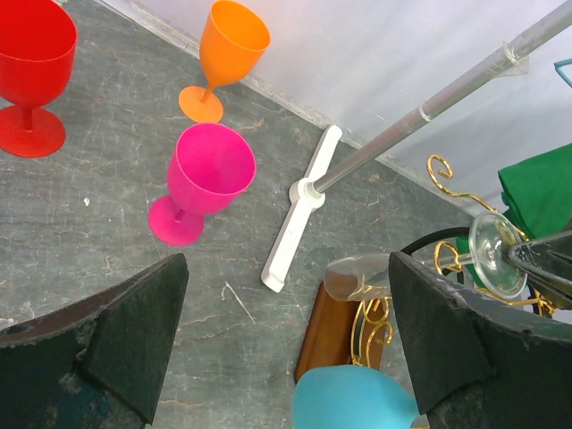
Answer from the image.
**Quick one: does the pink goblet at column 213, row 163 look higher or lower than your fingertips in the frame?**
higher

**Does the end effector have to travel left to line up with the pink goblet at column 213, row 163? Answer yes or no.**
yes

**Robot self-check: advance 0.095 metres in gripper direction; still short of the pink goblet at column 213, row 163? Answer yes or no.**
yes

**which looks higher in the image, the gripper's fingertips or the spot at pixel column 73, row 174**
the spot at pixel column 73, row 174

